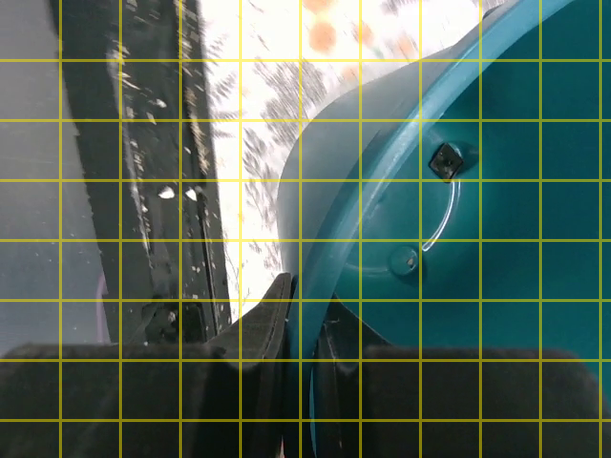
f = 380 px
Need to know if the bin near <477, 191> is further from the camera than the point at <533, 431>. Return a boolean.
true
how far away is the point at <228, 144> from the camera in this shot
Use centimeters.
roughly 38.7 centimetres
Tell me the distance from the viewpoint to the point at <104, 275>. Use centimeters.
roughly 42.8 centimetres
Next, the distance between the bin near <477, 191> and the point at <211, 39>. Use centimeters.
roughly 28.5 centimetres
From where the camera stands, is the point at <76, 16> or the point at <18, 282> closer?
the point at <76, 16>
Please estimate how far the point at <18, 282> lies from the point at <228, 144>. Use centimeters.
roughly 29.9 centimetres
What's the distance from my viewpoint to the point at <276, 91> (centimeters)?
roughly 37.3 centimetres
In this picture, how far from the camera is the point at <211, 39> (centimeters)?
roughly 36.0 centimetres
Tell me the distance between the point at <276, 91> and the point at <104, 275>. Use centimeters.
roughly 28.3 centimetres
